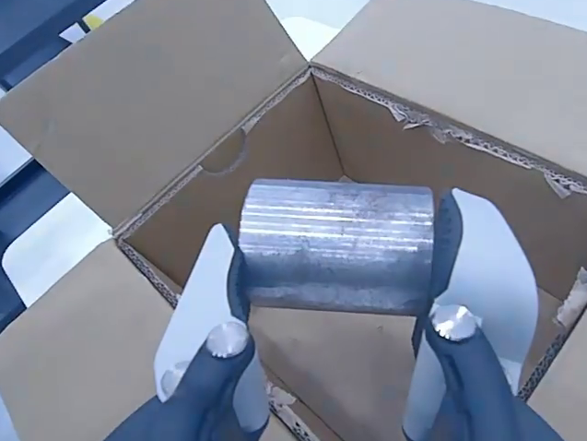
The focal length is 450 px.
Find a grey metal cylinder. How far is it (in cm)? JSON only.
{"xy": [330, 232], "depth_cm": 10.9}
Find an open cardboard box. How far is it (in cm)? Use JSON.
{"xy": [505, 137], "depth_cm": 31.1}
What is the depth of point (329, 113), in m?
0.453
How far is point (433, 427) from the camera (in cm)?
8.2
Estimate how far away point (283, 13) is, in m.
1.900
